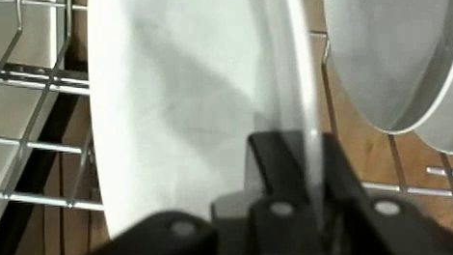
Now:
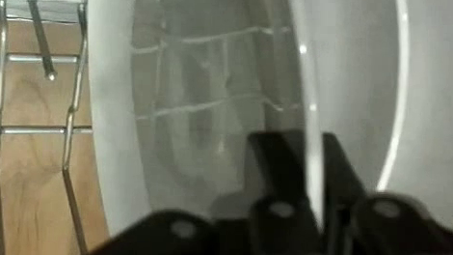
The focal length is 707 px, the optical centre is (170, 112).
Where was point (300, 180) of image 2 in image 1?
on the gripper
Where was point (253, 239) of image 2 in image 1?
on the gripper
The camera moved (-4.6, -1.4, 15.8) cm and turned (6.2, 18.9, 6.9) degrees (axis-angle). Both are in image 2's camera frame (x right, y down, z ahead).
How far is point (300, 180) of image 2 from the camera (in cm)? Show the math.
In image 1: it moves with the camera, so can't triangulate
Estimated depth ~ 14.3 cm
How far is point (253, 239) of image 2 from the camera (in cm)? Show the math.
In image 1: it moves with the camera, so can't triangulate
Estimated depth ~ 11.8 cm
